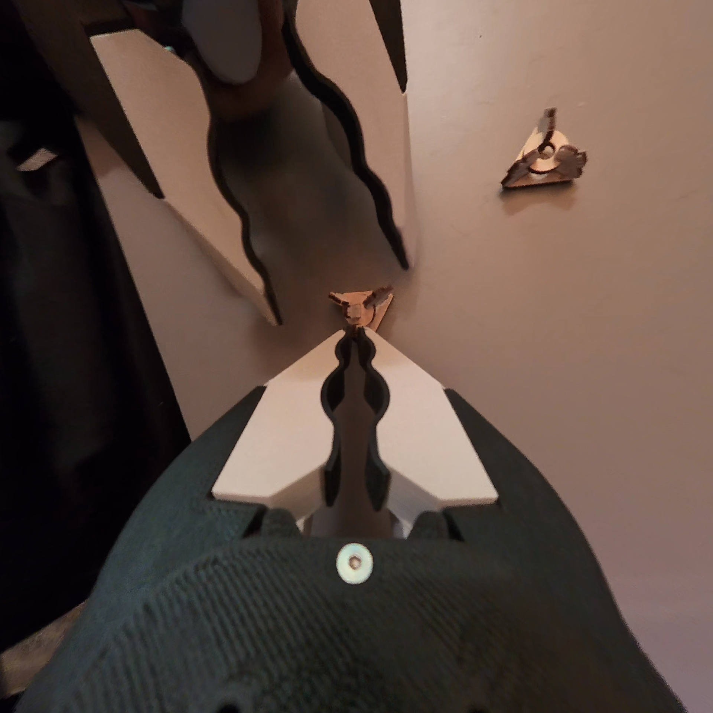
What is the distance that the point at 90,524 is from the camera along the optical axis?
0.631 ft

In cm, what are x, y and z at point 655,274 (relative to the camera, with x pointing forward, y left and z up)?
(13.3, -13.3, 3.6)

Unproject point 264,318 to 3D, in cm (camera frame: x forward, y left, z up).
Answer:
(18.5, 5.7, 2.4)

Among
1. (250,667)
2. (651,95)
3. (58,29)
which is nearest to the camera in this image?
(250,667)

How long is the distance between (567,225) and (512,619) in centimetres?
15.9

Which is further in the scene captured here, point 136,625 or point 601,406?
point 601,406

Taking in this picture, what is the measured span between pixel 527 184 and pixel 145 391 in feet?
0.848

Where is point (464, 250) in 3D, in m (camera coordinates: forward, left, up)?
(0.153, -0.056, 0.055)

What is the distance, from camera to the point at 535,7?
0.140 m

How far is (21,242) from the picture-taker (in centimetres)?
18.7

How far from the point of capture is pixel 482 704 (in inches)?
1.46

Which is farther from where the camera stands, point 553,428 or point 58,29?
point 553,428

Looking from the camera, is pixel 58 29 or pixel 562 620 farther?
pixel 58 29

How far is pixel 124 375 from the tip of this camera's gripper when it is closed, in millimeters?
168

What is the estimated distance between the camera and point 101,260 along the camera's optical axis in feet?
0.691

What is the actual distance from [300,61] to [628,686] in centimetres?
16.1

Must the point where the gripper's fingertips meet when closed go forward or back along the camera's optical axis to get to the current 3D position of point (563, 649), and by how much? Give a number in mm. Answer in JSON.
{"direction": "back", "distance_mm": 111}

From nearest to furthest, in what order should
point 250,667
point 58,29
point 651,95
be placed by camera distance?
point 250,667, point 58,29, point 651,95

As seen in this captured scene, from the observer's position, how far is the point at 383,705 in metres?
0.037

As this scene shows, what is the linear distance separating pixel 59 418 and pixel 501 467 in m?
0.242

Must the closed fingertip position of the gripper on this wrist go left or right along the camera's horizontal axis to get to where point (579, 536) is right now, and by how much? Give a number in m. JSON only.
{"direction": "right", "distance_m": 0.043}

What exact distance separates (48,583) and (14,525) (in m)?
0.052

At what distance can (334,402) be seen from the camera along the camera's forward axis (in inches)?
4.13

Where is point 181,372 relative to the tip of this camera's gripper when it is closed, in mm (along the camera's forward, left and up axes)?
(51, 119, -25)

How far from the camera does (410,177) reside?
12.3cm

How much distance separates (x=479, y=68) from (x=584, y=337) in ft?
0.463

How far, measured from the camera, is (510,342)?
15.0 cm
